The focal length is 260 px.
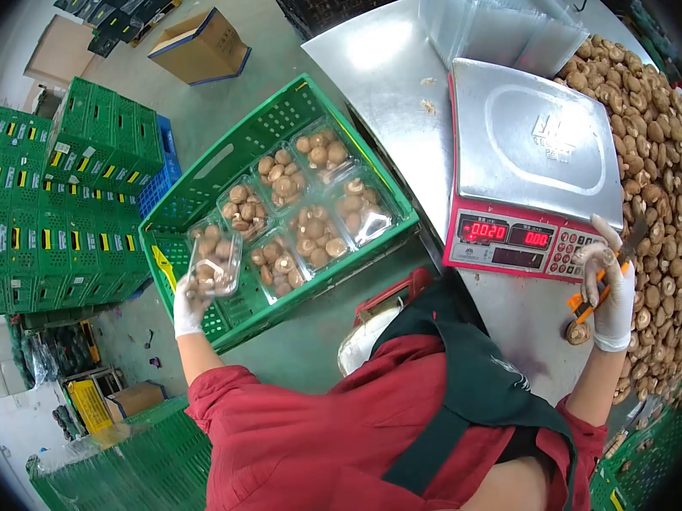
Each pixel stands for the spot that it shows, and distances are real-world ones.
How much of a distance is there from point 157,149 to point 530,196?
6.831 ft

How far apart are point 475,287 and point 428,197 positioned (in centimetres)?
16.4

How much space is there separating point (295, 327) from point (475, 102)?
1.267 m

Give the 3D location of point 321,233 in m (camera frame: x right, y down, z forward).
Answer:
(-0.045, -0.050, 0.603)

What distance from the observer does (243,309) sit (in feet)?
2.382

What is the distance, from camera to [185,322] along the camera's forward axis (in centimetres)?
44.1

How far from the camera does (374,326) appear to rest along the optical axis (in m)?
0.607

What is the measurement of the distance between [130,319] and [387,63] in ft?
8.675

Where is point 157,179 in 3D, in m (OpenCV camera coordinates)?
(-1.307, -0.540, 1.478)

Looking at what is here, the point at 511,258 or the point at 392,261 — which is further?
the point at 392,261

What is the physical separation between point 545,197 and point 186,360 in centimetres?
61.3

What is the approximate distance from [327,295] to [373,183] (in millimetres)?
817

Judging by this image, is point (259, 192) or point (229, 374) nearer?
point (229, 374)

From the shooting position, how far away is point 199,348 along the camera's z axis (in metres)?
0.414

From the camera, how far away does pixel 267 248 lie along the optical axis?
63.6 cm

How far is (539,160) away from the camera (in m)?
0.249

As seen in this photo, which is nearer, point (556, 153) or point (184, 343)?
point (556, 153)

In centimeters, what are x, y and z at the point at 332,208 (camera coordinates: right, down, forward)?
(-1.9, -10.9, 61.1)

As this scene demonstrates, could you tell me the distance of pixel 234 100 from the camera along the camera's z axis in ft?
4.822

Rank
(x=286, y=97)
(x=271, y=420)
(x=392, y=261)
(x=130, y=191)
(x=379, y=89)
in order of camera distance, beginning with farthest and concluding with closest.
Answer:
1. (x=130, y=191)
2. (x=392, y=261)
3. (x=286, y=97)
4. (x=379, y=89)
5. (x=271, y=420)

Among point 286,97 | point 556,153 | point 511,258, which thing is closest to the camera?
point 556,153

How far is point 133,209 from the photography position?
1.467 metres

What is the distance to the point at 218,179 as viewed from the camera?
0.645m
